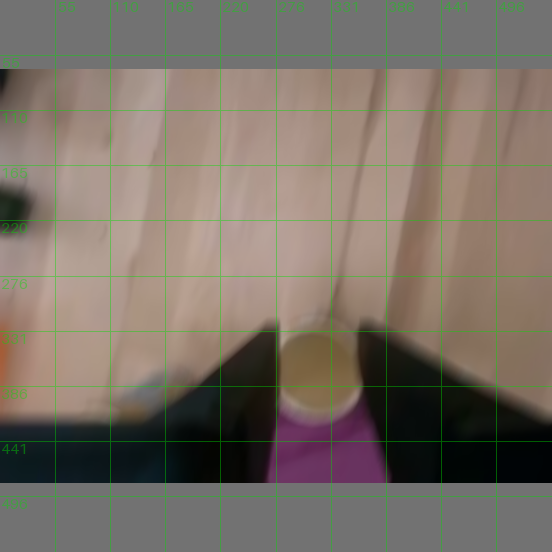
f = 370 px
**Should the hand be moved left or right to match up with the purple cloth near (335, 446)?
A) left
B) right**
B

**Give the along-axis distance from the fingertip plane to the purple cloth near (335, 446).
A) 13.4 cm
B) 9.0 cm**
A

